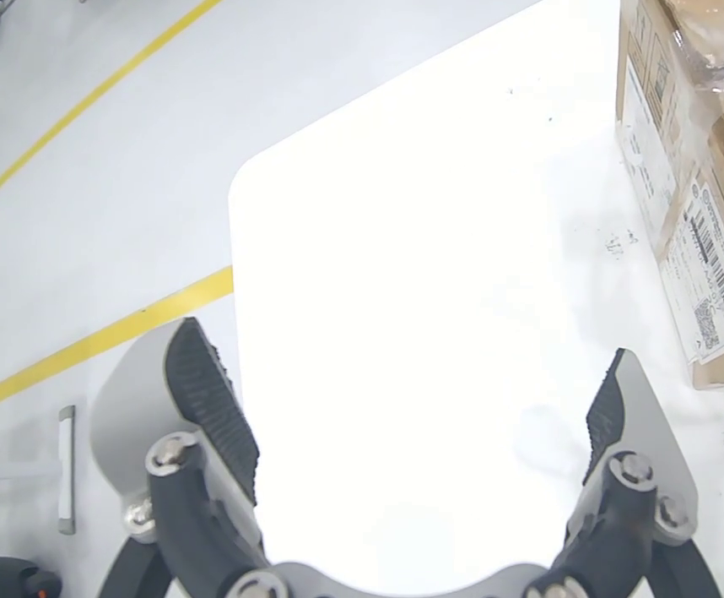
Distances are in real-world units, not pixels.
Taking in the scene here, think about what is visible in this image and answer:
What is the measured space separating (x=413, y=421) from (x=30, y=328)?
7.329 ft

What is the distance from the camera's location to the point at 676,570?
0.063 metres

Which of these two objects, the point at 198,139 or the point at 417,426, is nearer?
the point at 417,426

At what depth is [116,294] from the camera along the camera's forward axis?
1707mm

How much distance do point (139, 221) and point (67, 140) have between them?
0.971m

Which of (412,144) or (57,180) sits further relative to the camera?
(57,180)

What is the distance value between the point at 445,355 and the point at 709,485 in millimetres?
221

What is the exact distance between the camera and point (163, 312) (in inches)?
60.49

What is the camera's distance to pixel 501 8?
1.205 meters

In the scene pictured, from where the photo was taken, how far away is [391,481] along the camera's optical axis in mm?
354

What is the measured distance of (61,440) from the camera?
5.236 ft

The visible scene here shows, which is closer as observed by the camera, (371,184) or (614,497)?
(614,497)

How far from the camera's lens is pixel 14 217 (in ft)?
7.730

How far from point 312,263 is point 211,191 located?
1.288 meters

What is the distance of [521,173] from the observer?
1.232ft

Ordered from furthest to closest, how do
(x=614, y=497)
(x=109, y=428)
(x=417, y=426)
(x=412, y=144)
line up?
(x=412, y=144) > (x=417, y=426) > (x=109, y=428) > (x=614, y=497)

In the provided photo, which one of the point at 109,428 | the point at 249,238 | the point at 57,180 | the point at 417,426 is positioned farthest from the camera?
the point at 57,180

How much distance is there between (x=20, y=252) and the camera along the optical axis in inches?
86.76

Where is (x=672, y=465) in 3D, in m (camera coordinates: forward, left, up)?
(0.075, -0.066, -0.035)

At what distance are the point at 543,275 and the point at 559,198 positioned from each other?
74 mm

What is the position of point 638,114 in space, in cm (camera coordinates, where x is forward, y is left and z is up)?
(25.1, -18.2, 12.3)

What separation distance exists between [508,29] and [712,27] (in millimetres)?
310

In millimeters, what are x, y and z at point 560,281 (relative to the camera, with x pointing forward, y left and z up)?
(329, -169, 16)
